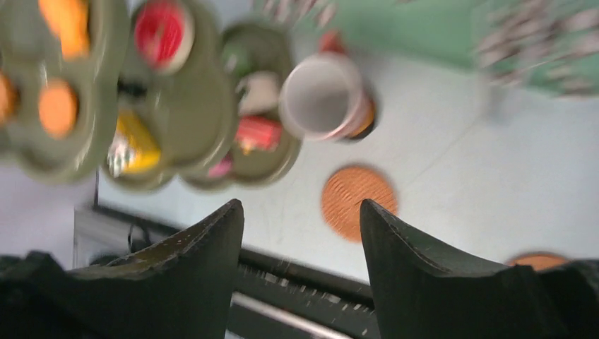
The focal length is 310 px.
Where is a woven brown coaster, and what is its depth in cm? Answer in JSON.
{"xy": [356, 183], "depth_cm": 39.3}
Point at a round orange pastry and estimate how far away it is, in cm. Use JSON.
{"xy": [58, 102], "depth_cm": 23.6}
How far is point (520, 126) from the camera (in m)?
0.316
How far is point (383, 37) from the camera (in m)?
0.371
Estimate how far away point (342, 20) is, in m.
0.393
